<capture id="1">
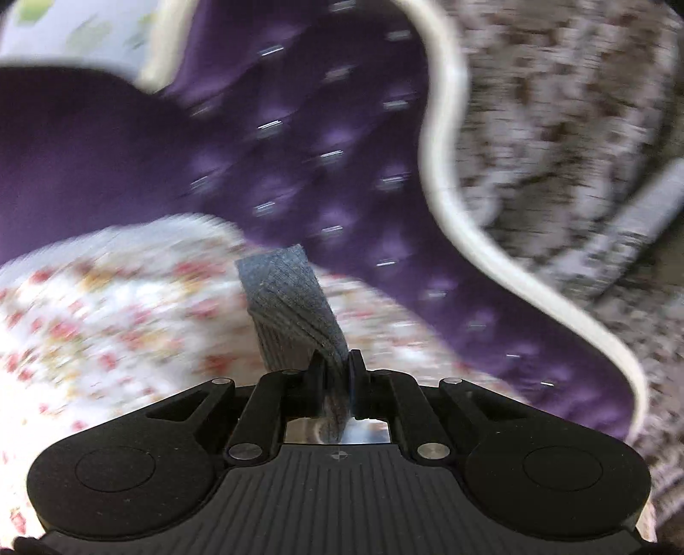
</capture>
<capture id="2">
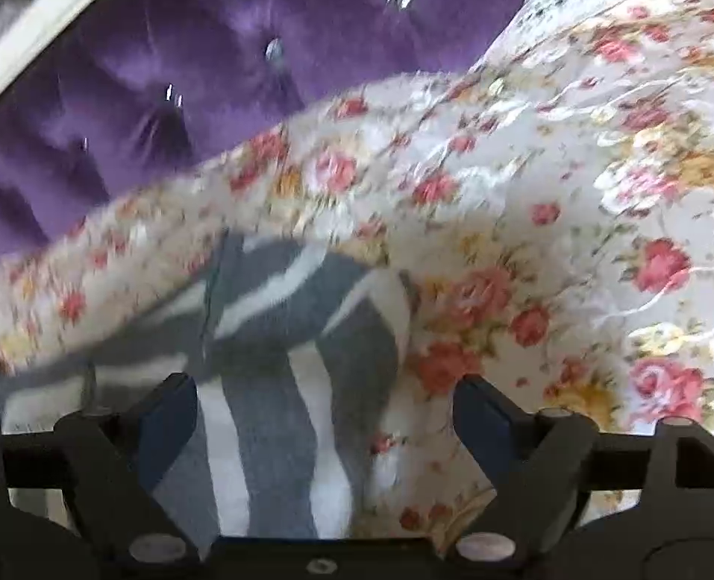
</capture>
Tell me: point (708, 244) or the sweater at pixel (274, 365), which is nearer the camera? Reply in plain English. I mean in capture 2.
Point (708, 244) is in front.

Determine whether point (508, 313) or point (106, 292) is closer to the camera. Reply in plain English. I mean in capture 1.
Looks like point (106, 292).

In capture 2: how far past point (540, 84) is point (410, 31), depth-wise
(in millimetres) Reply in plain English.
Around 60 millimetres, I think.

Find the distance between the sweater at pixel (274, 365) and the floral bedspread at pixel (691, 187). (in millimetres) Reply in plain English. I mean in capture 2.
Approximately 178 millimetres.

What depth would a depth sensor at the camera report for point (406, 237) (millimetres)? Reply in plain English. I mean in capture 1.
It's about 467 millimetres away.

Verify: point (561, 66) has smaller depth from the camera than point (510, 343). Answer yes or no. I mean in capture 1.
Yes

